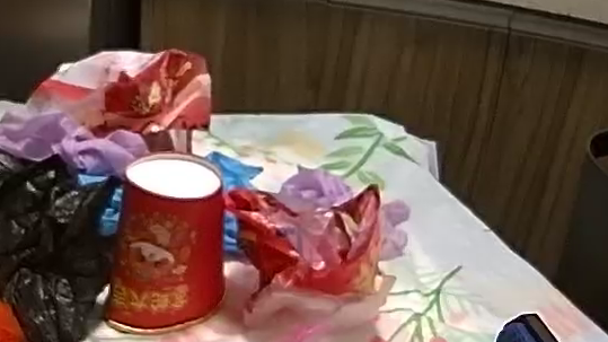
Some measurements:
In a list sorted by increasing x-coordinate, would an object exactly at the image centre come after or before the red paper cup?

after

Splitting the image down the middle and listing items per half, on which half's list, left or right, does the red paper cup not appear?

right

